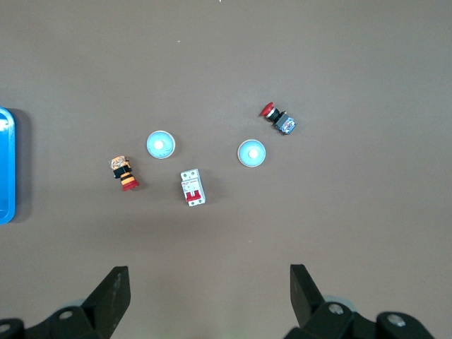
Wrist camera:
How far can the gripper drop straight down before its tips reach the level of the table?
0.485 m
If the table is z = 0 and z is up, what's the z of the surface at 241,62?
0.000 m
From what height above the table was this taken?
0.641 m
